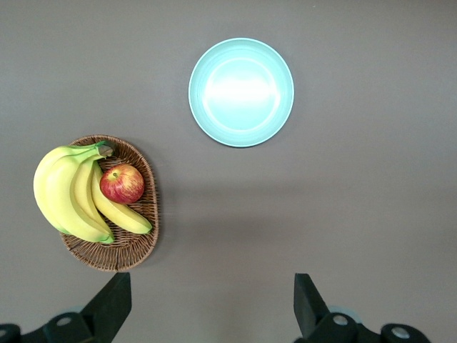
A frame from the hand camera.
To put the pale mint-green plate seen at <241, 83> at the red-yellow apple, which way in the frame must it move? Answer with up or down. down
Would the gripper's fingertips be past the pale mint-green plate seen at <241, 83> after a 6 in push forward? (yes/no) no
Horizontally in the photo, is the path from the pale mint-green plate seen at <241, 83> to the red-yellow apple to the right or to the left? left
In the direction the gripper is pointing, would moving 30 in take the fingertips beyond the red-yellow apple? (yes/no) yes
